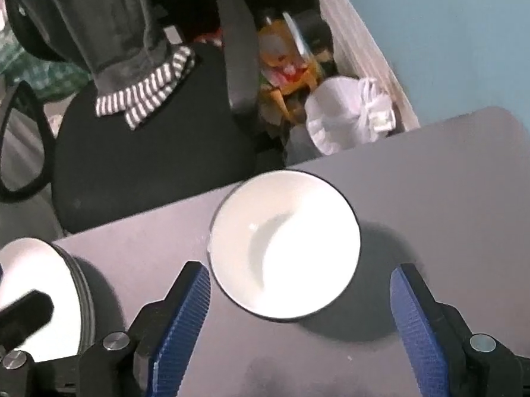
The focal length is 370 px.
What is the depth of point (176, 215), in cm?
37.6
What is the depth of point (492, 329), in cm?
29.4
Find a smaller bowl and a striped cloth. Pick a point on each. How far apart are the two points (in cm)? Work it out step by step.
Smaller bowl: pixel (286, 235), depth ≈ 32.2 cm
Striped cloth: pixel (141, 99), depth ≈ 70.3 cm
Gap in the image plane ≈ 38.5 cm
Depth gap = 70.3 - 32.2 = 38.1 cm
Distance = √(gap in the image plane² + depth gap²) = √(38.5² + 38.1²) = 54.2 cm
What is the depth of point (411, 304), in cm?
9.7
